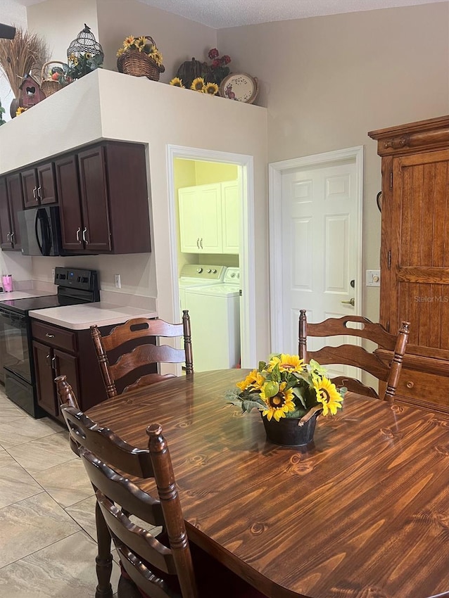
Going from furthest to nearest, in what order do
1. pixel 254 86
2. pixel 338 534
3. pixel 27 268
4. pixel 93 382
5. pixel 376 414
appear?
pixel 27 268 > pixel 254 86 > pixel 93 382 > pixel 376 414 > pixel 338 534

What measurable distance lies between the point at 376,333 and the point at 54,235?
9.44ft

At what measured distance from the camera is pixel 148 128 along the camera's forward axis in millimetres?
3194

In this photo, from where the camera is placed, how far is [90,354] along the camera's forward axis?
3110mm

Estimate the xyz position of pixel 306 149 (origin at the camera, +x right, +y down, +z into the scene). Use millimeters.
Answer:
(638, -1164, 3542)

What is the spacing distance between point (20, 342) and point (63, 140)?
1.67 meters

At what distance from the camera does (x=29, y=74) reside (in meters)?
4.22

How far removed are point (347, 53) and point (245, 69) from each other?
3.25ft

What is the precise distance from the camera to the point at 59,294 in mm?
4551

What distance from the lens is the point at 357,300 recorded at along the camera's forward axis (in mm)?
3299

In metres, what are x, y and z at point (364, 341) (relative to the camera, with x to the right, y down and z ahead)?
(1.00, 0.31, 3.27)

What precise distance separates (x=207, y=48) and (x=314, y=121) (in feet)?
4.13

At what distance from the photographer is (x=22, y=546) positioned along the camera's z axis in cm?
220

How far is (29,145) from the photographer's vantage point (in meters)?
4.02

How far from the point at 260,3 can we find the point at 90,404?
3100mm

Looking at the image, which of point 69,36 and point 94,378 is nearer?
point 94,378

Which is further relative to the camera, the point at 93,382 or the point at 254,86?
the point at 254,86

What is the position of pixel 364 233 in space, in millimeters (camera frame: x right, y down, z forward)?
(989, -461, 3220)

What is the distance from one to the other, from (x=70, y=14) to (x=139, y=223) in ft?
6.21

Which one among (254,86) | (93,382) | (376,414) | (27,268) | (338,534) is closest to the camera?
(338,534)

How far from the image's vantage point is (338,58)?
3.25m

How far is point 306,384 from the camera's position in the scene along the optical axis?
1.35 m

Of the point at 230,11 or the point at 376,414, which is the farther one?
the point at 230,11
